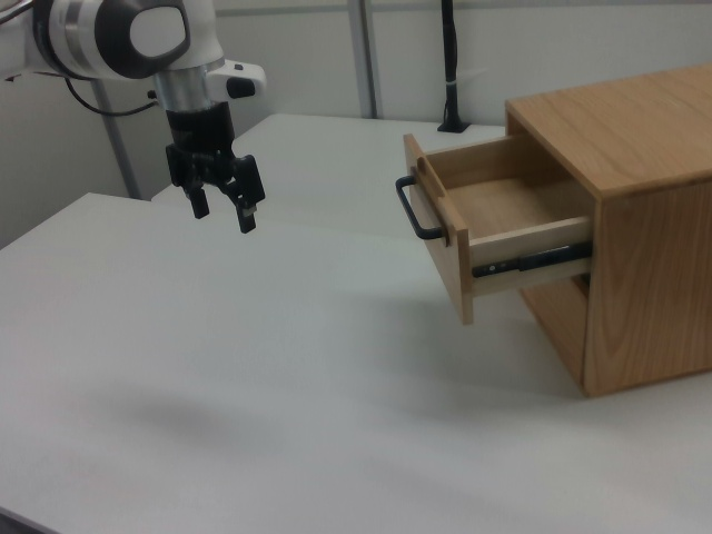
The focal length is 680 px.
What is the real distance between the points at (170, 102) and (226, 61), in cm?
8.7
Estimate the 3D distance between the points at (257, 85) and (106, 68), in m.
0.176
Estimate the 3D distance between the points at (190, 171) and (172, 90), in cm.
12.6
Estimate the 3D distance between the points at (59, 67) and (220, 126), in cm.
18.6
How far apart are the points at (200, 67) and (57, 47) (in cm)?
15.0
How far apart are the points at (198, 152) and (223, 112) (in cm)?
5.7
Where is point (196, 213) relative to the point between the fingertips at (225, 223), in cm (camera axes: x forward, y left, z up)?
1.3, 4.2, 1.5
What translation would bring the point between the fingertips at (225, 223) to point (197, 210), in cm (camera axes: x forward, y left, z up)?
1.4, 4.1, 1.8
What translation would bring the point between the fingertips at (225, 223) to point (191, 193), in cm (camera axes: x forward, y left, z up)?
0.2, 4.6, 4.1
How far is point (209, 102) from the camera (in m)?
0.791
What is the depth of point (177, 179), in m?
0.910
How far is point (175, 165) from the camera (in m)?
0.897
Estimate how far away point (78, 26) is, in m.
0.670
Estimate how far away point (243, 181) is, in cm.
82.4
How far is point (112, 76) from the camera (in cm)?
69.9
